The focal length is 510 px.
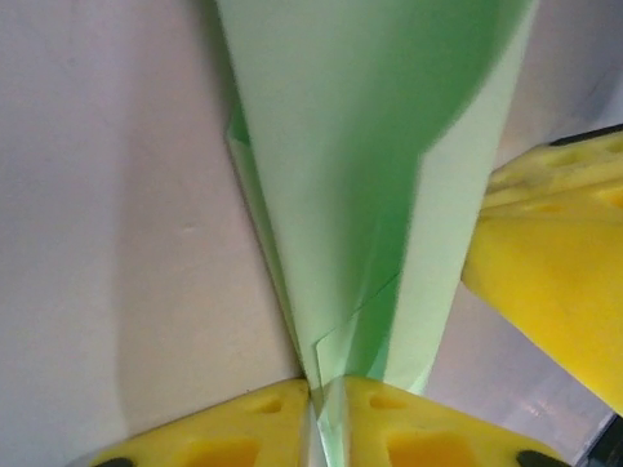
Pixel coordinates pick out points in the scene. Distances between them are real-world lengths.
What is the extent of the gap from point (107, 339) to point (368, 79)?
49mm

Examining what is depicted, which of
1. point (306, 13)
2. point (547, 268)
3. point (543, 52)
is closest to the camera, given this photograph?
point (306, 13)

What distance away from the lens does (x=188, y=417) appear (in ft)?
0.251

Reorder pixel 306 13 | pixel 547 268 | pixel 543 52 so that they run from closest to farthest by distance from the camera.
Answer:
pixel 306 13 < pixel 547 268 < pixel 543 52

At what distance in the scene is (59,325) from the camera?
0.059 m

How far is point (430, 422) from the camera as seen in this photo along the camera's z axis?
7.3 centimetres

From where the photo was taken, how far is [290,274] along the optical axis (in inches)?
2.97

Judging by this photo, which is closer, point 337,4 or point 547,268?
point 337,4

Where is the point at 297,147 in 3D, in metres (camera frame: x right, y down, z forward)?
(-0.002, -0.011, 0.067)

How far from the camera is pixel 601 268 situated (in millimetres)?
78

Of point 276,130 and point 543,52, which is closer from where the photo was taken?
point 276,130

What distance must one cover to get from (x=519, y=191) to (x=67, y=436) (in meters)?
0.088

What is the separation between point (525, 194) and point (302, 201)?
0.171 ft

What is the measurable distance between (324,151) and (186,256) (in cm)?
2.3

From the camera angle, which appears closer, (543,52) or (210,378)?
(210,378)

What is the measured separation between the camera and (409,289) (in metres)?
0.091

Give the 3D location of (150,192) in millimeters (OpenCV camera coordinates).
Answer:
(-19, -5, 60)

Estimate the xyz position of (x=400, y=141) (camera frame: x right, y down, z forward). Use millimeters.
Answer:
(14, -15, 79)

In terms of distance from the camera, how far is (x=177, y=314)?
0.069 metres

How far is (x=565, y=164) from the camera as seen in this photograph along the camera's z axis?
111 mm

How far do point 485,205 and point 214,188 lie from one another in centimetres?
5.8

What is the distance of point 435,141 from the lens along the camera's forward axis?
0.274 ft
